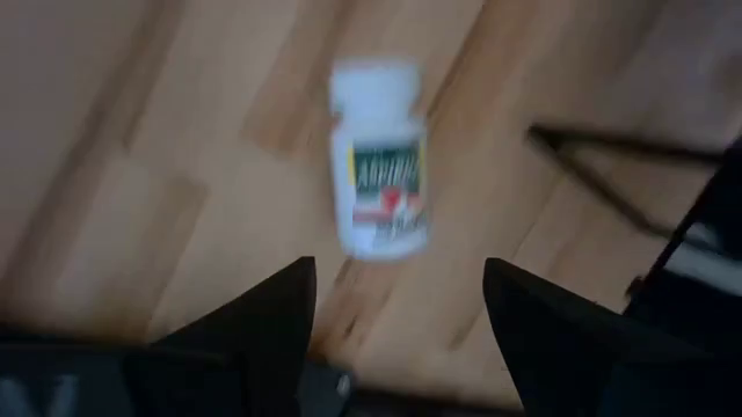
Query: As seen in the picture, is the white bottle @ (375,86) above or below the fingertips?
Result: In the picture, the white bottle @ (375,86) is above the fingertips.
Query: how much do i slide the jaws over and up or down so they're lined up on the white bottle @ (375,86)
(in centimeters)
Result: Depth aside, aligning with the white bottle @ (375,86) needs a move of 1.0 cm to the left and 5.0 cm up.
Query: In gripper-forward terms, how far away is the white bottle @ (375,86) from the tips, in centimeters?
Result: Along the tool axis, the white bottle @ (375,86) sits beyond the tool tip by 10.2 cm.
